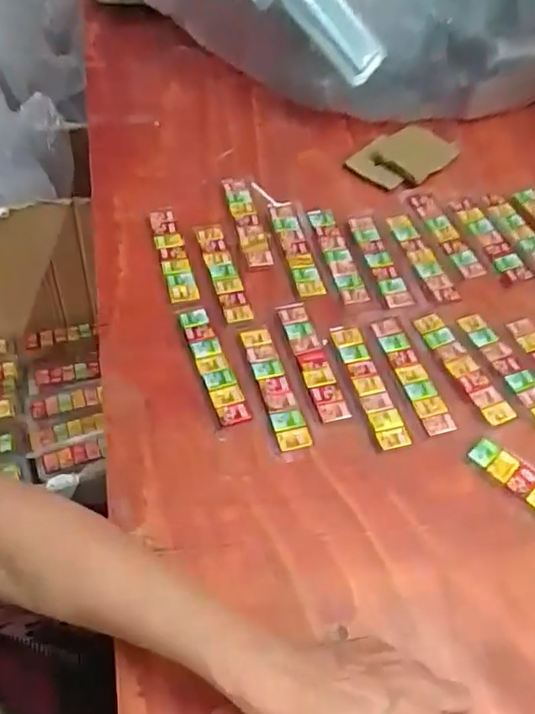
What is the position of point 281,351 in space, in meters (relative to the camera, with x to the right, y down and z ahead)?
(0.011, -0.002, 0.515)

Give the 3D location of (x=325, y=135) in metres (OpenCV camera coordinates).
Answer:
(0.064, -0.249, 0.732)

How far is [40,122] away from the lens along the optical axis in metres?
1.031

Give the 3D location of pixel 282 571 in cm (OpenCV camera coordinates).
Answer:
(1.0, 15.0, 40.3)

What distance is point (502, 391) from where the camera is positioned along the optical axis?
51.3cm

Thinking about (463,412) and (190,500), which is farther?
(463,412)

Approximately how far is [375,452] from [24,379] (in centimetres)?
53.3

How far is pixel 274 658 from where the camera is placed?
31.2 centimetres

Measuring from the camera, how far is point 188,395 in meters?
0.486

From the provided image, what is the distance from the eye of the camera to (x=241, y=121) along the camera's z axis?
29.92 inches

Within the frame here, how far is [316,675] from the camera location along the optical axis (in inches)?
12.18

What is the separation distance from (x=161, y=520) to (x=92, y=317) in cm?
48.6

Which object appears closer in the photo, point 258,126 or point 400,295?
point 400,295

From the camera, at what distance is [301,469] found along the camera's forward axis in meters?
0.449

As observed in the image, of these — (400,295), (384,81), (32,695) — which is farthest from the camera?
(384,81)

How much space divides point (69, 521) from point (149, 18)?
0.696 metres

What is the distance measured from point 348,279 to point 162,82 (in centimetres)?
42.7

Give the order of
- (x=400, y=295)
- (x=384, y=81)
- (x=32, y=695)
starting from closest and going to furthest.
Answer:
(x=32, y=695) → (x=400, y=295) → (x=384, y=81)

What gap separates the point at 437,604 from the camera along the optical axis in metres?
0.403

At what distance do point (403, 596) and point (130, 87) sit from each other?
74.3 centimetres

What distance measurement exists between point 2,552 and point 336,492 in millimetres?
238

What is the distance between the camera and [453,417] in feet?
1.626
